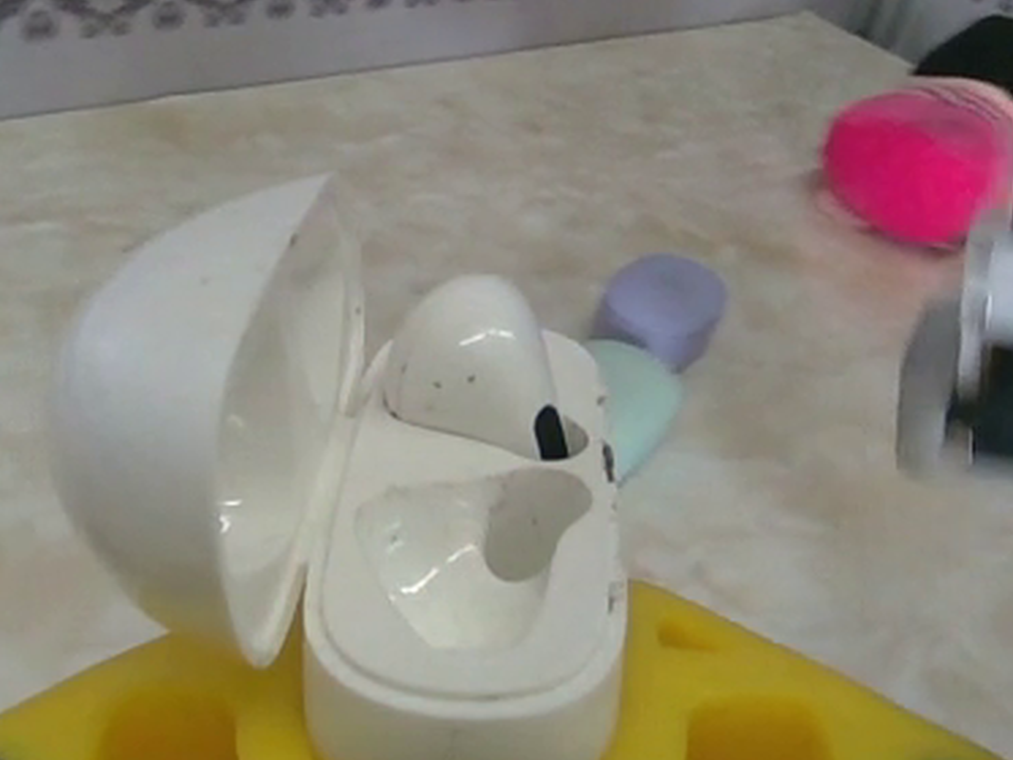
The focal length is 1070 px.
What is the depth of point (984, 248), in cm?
16.8
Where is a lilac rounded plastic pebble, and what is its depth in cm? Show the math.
Location: (661, 308)
Endpoints: (609, 283), (713, 328)
Size in pixels = √((713 - 609)² + (328 - 283)²) = 113 px
Physical size ≈ 4.3 cm
Distance = focal length × physical size / size in pixels = 1070 × 4.3 / 113 = 40.7 cm
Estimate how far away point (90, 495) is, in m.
0.062
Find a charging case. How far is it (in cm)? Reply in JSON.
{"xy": [248, 476], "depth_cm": 6.8}
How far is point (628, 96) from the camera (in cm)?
62.8
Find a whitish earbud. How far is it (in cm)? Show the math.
Location: (465, 367)
Endpoints: (397, 334), (551, 378)
Size in pixels = √((551 - 397)² + (378 - 334)²) = 160 px
Physical size ≈ 1.3 cm
Distance = focal length × physical size / size in pixels = 1070 × 1.3 / 160 = 8.7 cm
